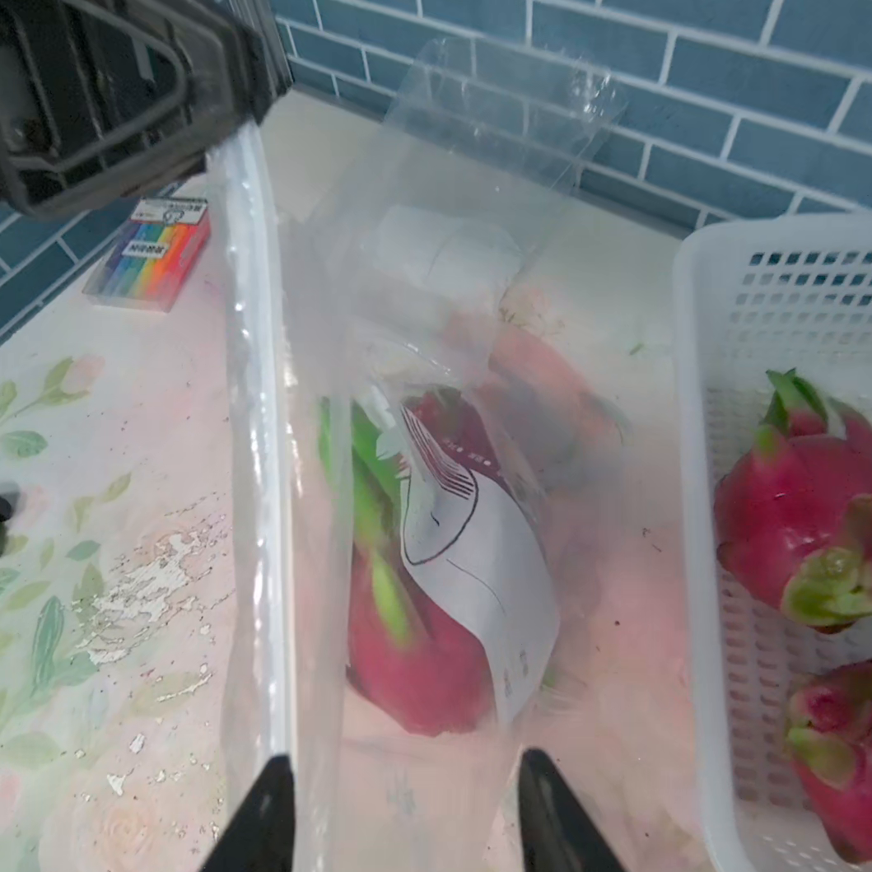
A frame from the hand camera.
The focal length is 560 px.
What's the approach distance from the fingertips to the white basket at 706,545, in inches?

6.3 inches

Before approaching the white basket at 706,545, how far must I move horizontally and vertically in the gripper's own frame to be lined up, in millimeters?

right by 149 millimeters; down by 66 millimeters

